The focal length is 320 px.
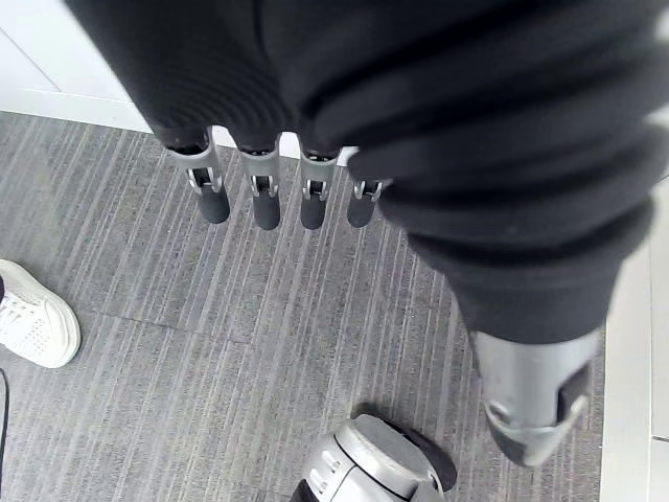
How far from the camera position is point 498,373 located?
12.6 cm

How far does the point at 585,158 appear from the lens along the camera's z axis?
2.02 inches

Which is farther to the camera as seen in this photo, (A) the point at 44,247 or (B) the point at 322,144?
(A) the point at 44,247

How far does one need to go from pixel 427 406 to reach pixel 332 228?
360 mm

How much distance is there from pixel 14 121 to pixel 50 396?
61.5 centimetres

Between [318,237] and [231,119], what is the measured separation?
543 millimetres

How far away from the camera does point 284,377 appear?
55.2cm

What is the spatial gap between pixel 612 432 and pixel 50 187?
3.704 feet

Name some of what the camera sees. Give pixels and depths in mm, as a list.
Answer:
- white shoe (31, 323): 556 mm

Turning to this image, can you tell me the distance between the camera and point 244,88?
65 mm

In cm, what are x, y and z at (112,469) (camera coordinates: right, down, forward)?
(-38.3, 34.7, 51.7)

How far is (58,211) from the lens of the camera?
63.9 centimetres

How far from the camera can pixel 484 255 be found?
6.8 centimetres

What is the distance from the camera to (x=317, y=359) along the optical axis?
559 millimetres

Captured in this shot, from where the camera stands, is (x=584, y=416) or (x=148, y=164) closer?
(x=584, y=416)

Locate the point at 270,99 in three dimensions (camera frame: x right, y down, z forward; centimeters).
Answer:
(-1.6, -3.4, 6.7)

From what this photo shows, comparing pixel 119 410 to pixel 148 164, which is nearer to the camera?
pixel 119 410

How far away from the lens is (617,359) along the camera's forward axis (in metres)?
0.51
